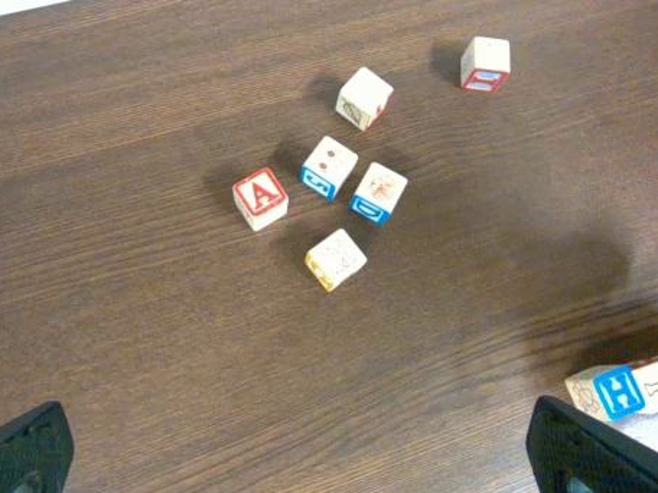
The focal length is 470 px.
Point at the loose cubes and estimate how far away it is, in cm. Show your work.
Location: (334, 257)
Endpoints: (320, 241), (348, 278)
Span in pixels = sqrt((348 - 320)**2 + (278 - 241)**2) = 46 px
Actual span ~ 3.3 cm
Distance from the camera = focal length * actual span / span in pixels = 470 * 3.3 / 46 = 33.7 cm
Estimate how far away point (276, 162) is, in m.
0.382
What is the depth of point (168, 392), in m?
0.327
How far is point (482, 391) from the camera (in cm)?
34.4
